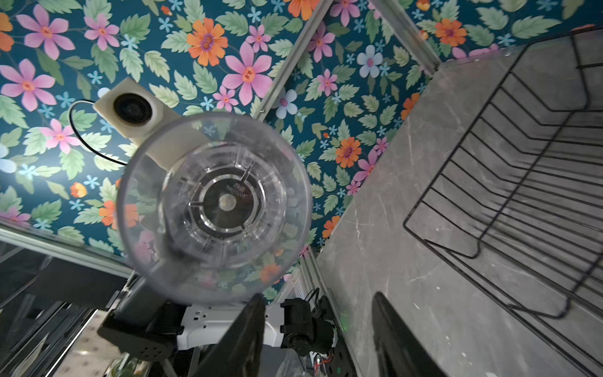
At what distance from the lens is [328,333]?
0.488 meters

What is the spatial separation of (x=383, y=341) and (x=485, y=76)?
2.123 feet

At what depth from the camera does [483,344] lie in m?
0.299

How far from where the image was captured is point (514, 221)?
1.095ft

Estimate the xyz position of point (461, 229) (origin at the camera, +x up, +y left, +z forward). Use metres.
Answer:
(-0.080, -0.277, 0.391)

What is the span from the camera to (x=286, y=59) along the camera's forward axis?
588 millimetres

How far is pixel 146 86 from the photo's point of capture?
21.76 inches

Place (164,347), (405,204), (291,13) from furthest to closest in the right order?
(291,13)
(405,204)
(164,347)

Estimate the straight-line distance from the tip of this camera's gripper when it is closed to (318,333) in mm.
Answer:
466

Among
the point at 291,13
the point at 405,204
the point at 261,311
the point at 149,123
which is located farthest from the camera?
the point at 291,13

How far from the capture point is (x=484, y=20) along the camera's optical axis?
1.566ft

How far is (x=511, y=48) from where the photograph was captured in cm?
48.3

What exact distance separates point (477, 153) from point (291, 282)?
67.0cm

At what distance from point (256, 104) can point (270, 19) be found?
20.5 cm

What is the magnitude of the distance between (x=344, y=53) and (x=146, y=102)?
60.0 cm

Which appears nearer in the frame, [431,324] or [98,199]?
[431,324]

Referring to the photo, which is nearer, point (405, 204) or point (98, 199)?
point (405, 204)

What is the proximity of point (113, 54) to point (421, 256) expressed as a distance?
84.1cm

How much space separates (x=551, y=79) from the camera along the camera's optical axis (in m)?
0.382

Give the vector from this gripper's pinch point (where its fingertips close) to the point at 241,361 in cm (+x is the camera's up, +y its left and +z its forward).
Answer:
(-0.8, 2.6, -2.0)

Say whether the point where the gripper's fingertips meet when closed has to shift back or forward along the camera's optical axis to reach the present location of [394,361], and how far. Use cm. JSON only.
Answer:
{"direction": "back", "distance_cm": 2.9}

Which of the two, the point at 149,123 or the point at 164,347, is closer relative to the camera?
the point at 149,123

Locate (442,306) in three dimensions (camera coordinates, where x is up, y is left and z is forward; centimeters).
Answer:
(-19.7, -22.4, 36.2)

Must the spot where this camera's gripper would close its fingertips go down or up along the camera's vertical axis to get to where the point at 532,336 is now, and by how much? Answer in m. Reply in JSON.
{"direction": "down", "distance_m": 0.131}

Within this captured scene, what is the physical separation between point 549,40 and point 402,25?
0.331 m

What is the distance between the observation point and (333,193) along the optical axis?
76.5 centimetres

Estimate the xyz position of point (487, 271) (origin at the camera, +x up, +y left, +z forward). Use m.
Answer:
(-0.131, -0.278, 0.333)
